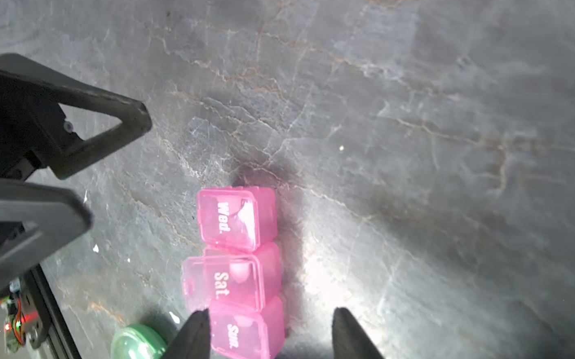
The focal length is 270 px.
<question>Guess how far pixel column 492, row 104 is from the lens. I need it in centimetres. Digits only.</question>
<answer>10.1</answer>
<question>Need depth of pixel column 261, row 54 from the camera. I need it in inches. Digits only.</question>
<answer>5.6</answer>
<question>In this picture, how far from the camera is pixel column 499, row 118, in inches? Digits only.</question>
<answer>4.0</answer>
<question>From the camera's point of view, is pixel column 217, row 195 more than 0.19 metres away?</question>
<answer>No</answer>
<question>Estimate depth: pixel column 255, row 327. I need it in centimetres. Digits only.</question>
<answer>13.6</answer>
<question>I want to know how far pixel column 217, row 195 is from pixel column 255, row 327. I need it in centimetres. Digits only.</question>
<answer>6.3</answer>
